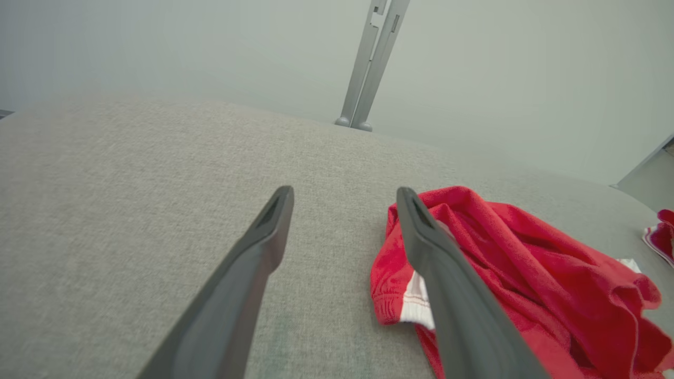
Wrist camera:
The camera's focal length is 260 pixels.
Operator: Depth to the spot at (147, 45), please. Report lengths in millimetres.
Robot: 555 millimetres
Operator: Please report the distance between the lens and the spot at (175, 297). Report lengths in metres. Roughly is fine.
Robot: 0.16 metres
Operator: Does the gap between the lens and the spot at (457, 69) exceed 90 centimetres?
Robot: no
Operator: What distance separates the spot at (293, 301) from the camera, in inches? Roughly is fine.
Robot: 7 inches
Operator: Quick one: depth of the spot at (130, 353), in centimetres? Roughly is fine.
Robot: 13 centimetres
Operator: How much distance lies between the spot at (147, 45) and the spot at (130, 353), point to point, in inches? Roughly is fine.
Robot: 26 inches
